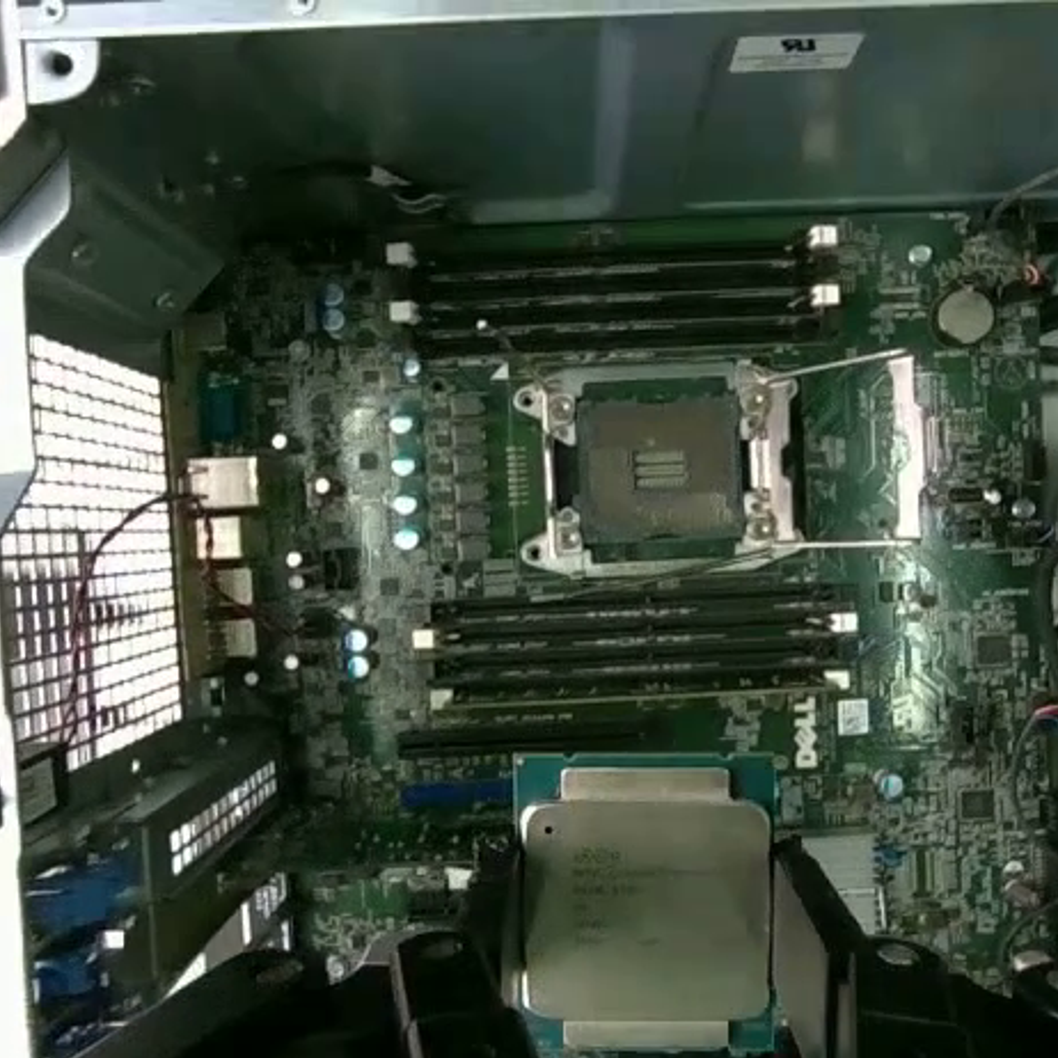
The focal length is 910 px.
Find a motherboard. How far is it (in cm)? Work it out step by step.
Pixel: (662, 491)
Edge pixels: (209, 613), (1026, 597)
Apparent size = sqrt((1026 - 209)^2 + (613 - 597)^2) = 817 px
Actual size ≈ 29.6 cm
Distance from the camera = focal length * actual size / apparent size = 910 * 29.6 / 817 = 33.0 cm
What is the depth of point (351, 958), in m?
0.339
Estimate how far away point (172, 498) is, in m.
0.295
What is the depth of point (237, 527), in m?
0.304
